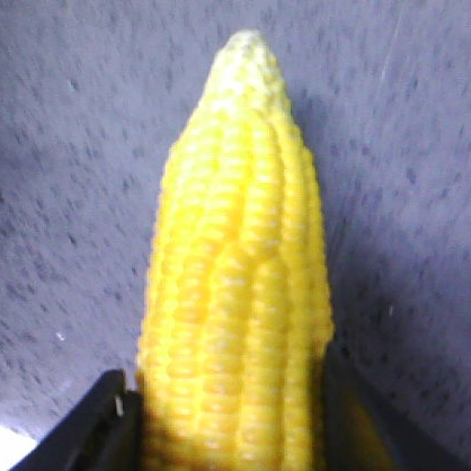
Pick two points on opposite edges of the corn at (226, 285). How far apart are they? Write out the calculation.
Actual span: about 3.9 cm
Endpoints: (148, 285), (328, 285)
Span in the image = 328 - 148 = 180 px
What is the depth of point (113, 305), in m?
0.190
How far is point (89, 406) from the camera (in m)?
0.093
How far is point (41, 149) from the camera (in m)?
0.209
